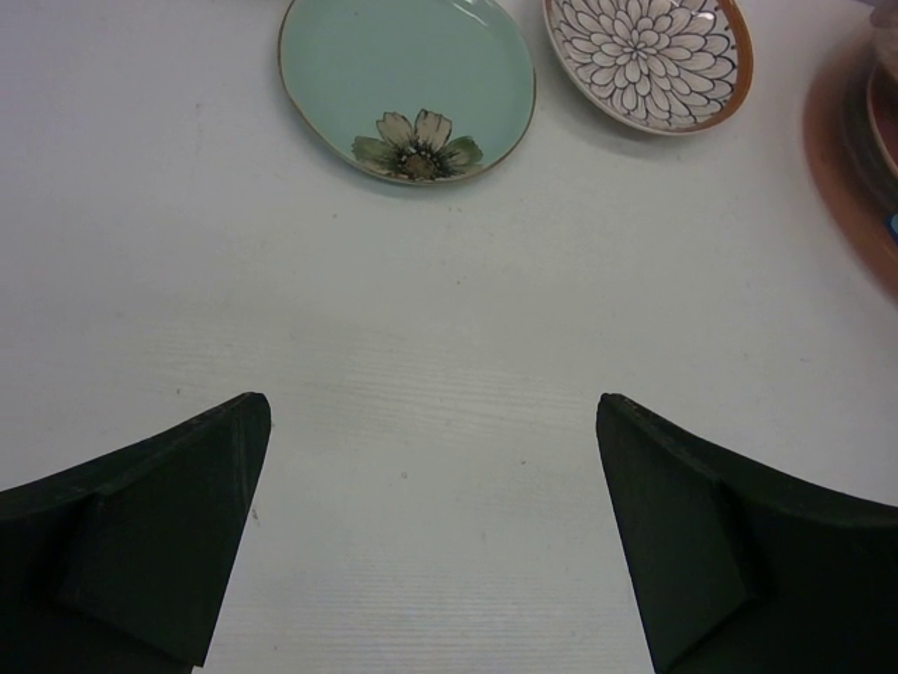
Left of the end effector or right of it, where's the mint green plate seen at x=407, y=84?
Answer: Left!
After going 20 centimeters forward, am I still short of the mint green plate? Return a boolean.
Answer: true
